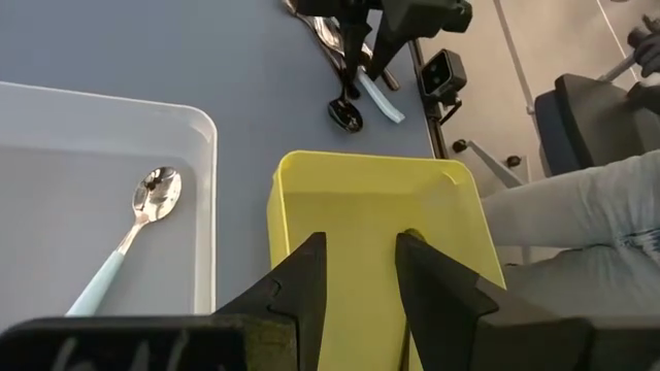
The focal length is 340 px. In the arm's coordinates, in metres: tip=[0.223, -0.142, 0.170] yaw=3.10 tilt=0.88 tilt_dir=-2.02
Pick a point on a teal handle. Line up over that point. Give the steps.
Teal handle: pixel (84, 308)
Going straight down, the gripper lands at: (248, 302)
Gap right in the picture ≈ -0.104 m
Gap up in the picture ≈ -0.009 m
Picture right, in the arm's axes = (cos(yaw), sin(yaw)) = (cos(3.10), sin(3.10)) = (-0.999, 0.042)
Picture up, in the arm's axes = (-sin(yaw), cos(yaw)) = (-0.042, -0.999)
Move = gap right * picture right + gap up * picture up = -0.104 * (-0.999, 0.042) + (-0.009) * (-0.042, -0.999) = (0.104, 0.005) m
Target = tip + move = (0.223, -0.142) + (0.104, 0.005) = (0.327, -0.137) m
Distance to move = sqrt(0.104^2 + 0.005^2) = 0.104 m
Lined up before moving (within 0.02 m)? 0.104 >= 0.02, so no
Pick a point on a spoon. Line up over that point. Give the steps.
Spoon: pixel (159, 187)
Going straight down, the gripper lands at: (248, 302)
Gap right in the picture ≈ -0.077 m
Gap up in the picture ≈ 0.080 m
Picture right, in the arm's axes = (cos(yaw), sin(yaw)) = (cos(3.10), sin(3.10)) = (-0.999, 0.042)
Picture up, in the arm's axes = (-sin(yaw), cos(yaw)) = (-0.042, -0.999)
Move = gap right * picture right + gap up * picture up = -0.077 * (-0.999, 0.042) + 0.080 * (-0.042, -0.999) = (0.074, -0.083) m
Target = tip + move = (0.223, -0.142) + (0.074, -0.083) = (0.297, -0.225) m
Distance to move = sqrt(0.074^2 + (-0.083)^2) = 0.111 m
Lined up before moving (within 0.02 m)? 0.111 >= 0.02, so no
